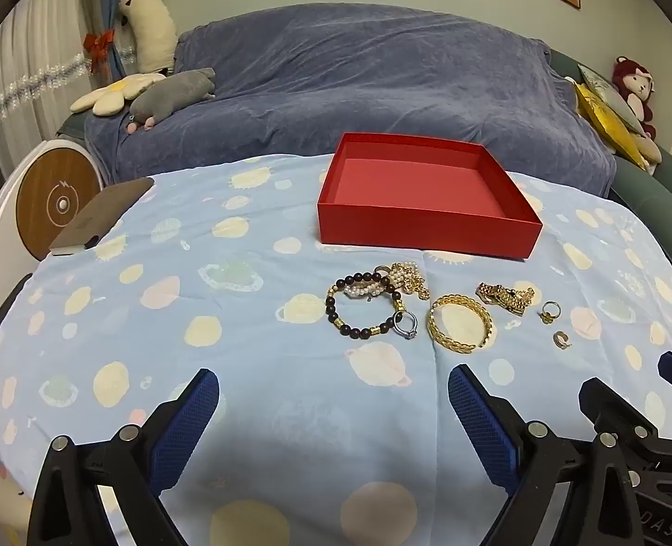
What's the camera's distance to the spot at x=415, y=424? 167 mm
Work out how far the spot at x=132, y=333 is from the camera's viewpoint. 222 mm
depth of the spot at x=565, y=348 197 mm
Tell me the distance from the viewpoint to the spot at x=522, y=356. 198 mm
Say which is more distant from the camera: the spot at x=265, y=125 or the spot at x=515, y=255. the spot at x=265, y=125
How far off is the spot at x=359, y=150 from whoever took this picture? 457 mm
